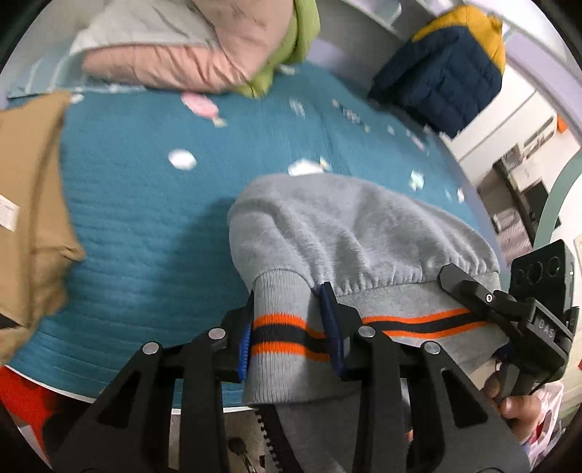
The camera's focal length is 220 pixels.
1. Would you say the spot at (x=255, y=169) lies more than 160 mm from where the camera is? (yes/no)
Yes.
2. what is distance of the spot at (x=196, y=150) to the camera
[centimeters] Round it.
It's 32 cm away.
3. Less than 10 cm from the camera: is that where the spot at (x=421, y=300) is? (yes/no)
No.
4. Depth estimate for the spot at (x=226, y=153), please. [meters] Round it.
Around 0.35 m.
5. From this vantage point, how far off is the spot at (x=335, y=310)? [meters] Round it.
0.09 m, roughly.
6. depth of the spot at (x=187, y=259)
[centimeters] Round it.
Close to 24 cm.
